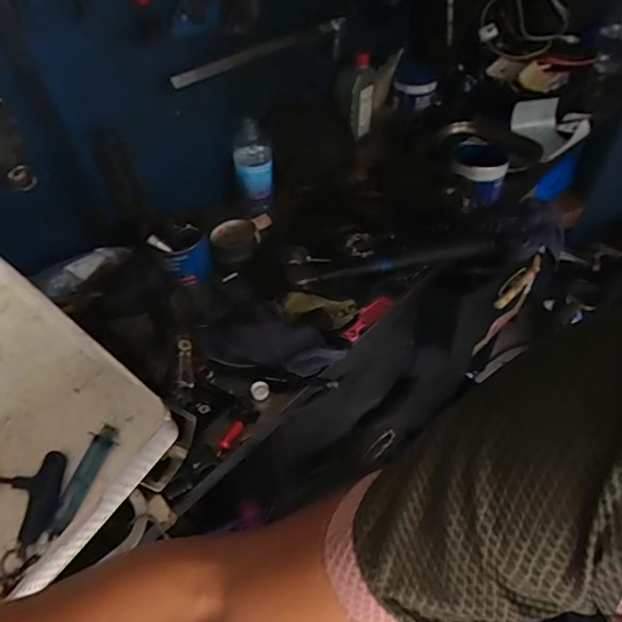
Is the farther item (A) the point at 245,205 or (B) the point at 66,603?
(A) the point at 245,205

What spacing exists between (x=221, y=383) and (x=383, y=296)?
0.944 ft

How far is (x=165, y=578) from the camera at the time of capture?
0.295m

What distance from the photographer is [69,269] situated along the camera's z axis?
0.755 metres

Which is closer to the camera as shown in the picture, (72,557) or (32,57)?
(72,557)

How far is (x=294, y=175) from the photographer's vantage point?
98.5 cm

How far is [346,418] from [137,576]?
2.085 ft

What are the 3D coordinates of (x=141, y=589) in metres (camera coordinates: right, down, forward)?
(-0.101, 0.166, 0.297)

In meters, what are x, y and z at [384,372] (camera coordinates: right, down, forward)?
(0.134, 0.111, 0.906)

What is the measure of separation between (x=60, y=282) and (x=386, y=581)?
0.689 meters

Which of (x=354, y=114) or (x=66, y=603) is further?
(x=354, y=114)

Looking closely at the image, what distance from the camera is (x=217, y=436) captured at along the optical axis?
653 millimetres

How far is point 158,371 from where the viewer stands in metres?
0.667

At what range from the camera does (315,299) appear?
73.5 centimetres

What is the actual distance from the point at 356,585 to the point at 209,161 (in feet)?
2.632

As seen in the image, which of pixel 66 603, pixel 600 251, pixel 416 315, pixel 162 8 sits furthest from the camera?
pixel 600 251

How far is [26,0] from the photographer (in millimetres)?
587

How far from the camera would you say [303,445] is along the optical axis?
891 mm

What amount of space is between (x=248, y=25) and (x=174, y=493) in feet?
2.401

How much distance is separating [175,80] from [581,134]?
0.790m

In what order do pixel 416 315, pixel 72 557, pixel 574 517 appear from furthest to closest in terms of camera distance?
pixel 416 315 → pixel 72 557 → pixel 574 517

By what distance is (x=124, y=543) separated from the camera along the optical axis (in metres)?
0.485

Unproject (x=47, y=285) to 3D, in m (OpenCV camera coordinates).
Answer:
(-0.387, -0.038, 0.731)
